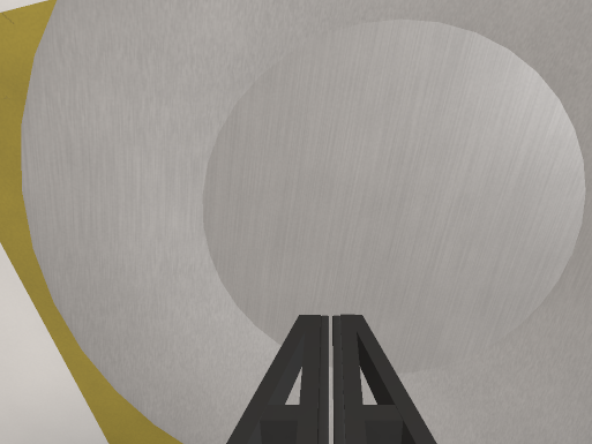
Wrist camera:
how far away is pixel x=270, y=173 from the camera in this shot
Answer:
12.9 centimeters.
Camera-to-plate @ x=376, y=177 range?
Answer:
12.7 centimeters.
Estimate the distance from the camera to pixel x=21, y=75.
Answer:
12.8 centimeters.
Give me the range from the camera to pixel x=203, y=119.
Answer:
12.3 centimeters.
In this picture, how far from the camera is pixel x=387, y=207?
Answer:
13.1 centimeters.
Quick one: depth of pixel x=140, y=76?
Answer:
11.3 centimeters.
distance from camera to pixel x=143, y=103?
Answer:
11.7 centimeters.
